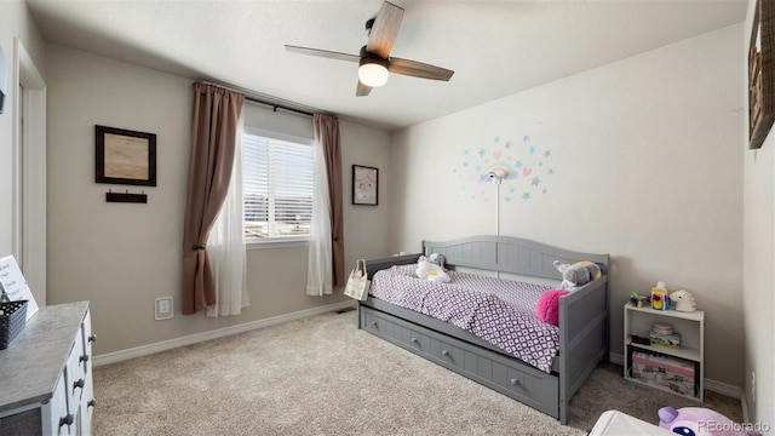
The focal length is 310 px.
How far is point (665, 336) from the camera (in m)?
2.223
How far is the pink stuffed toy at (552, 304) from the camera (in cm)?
195.4
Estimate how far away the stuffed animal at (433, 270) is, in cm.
316.2
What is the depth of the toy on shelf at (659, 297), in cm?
219.3
